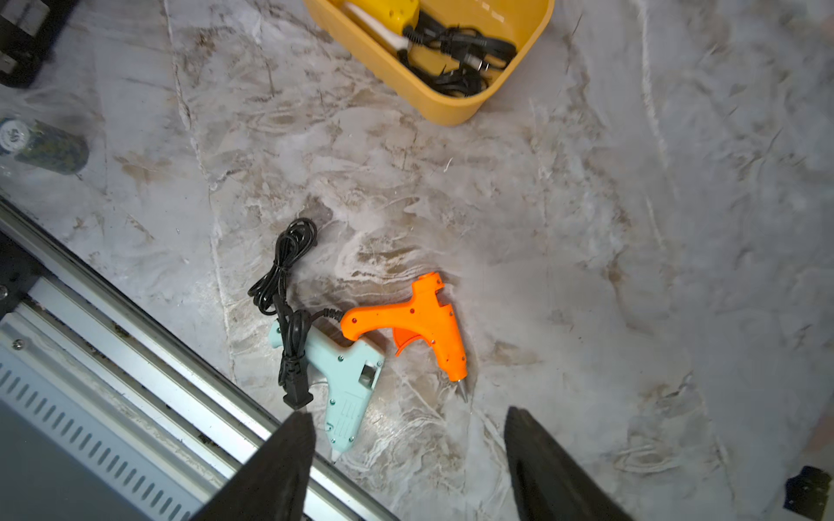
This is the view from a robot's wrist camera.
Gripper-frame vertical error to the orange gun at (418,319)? 90 millimeters down
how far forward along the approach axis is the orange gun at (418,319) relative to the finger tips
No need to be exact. 169 millimeters
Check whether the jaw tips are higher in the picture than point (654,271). no
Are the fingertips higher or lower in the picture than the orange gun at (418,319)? lower
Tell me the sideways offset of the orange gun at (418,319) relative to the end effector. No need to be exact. 5 millimeters right
